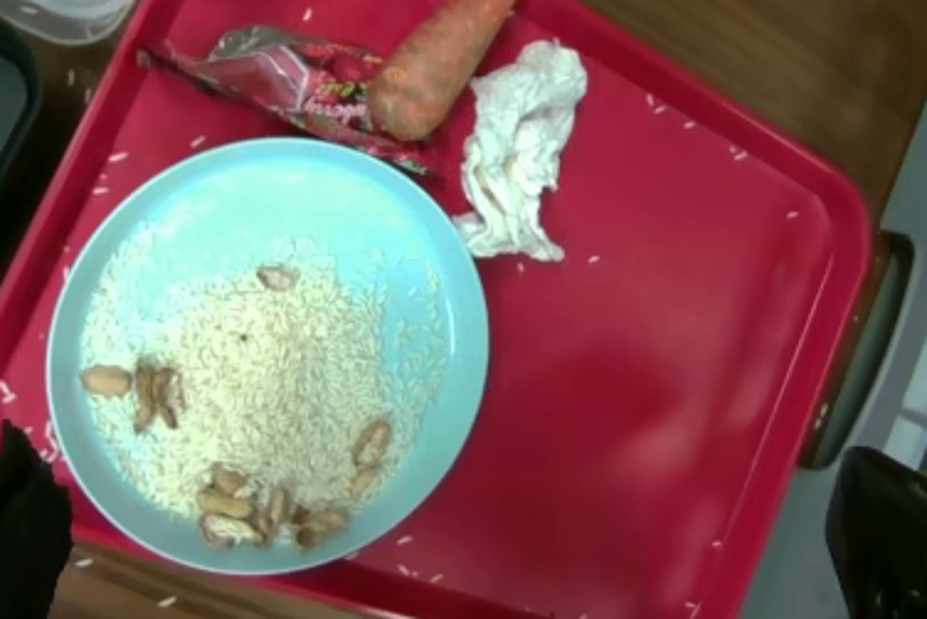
### Taking depth into account, what's the distance between the pale blue plate @ x=257, y=191 and the carrot @ x=427, y=72? In inches, please.
3.5

### In the real world, how wide is the pale blue plate? In inches, please.
7.2

